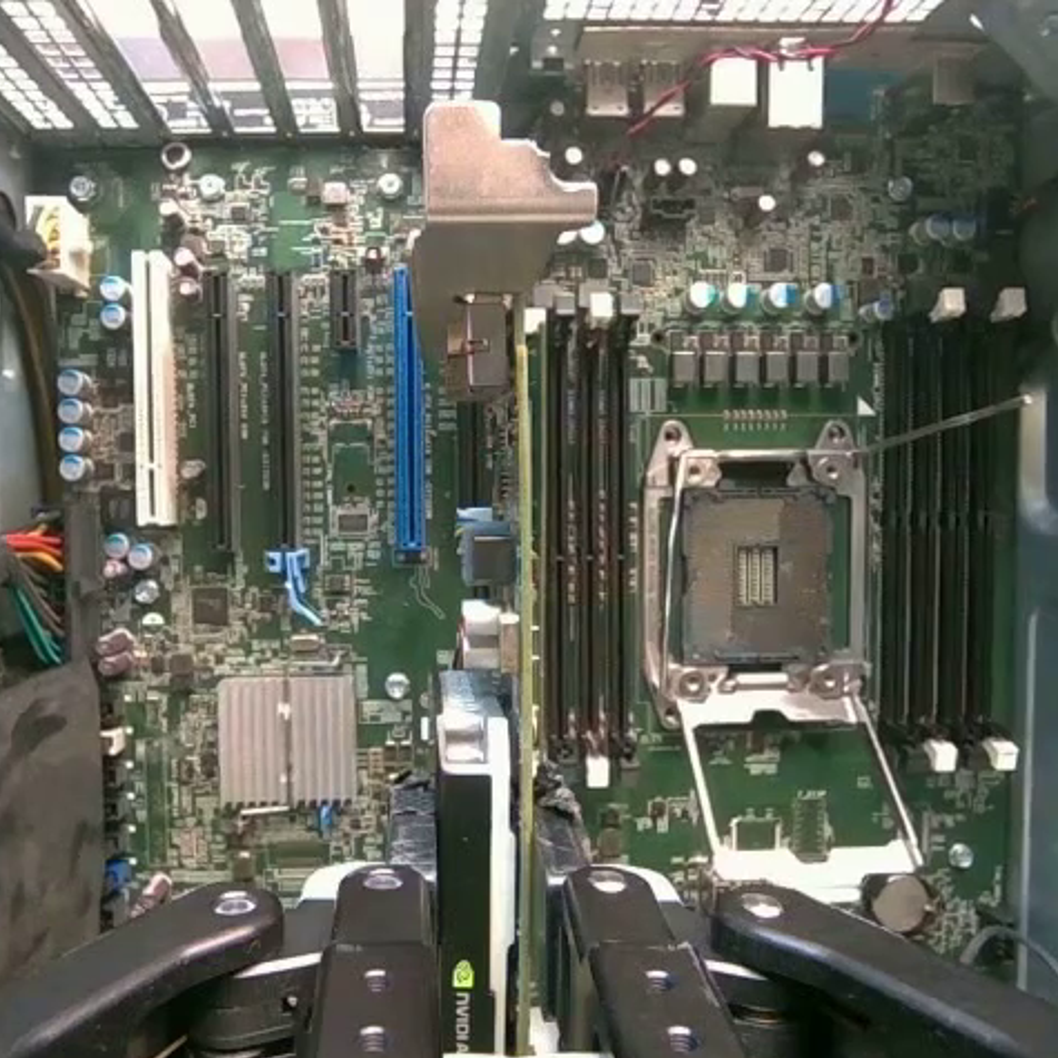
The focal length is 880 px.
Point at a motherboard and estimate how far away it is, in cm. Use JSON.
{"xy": [767, 310], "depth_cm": 28.9}
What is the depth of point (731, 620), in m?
0.29
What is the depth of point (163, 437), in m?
0.28
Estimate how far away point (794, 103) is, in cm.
26.0
